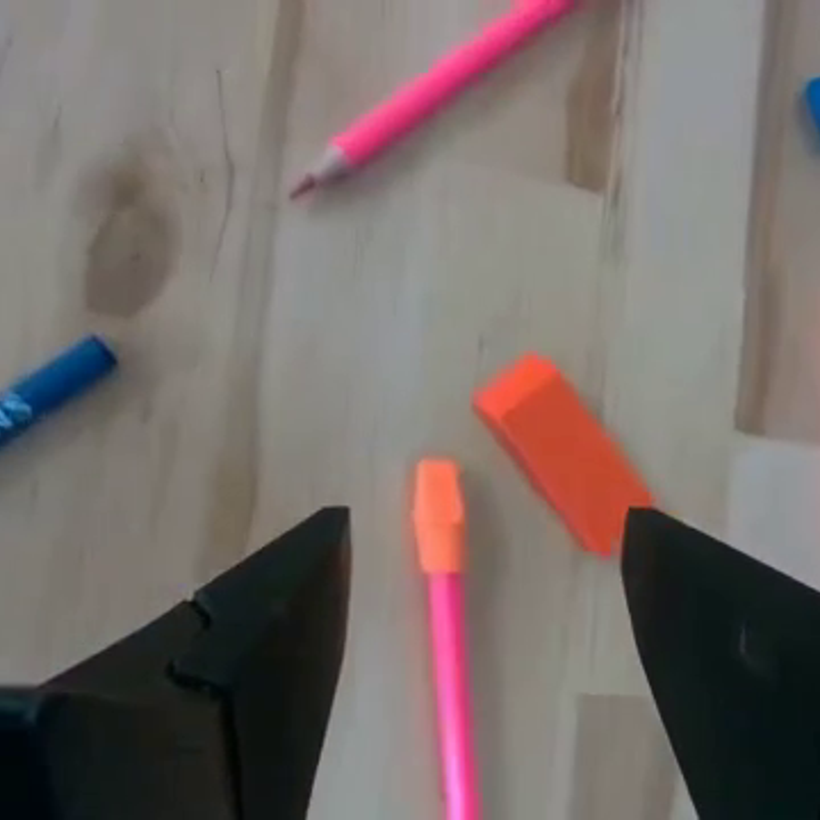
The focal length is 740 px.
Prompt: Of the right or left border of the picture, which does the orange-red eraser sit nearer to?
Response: right

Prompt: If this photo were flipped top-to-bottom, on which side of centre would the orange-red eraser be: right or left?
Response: right

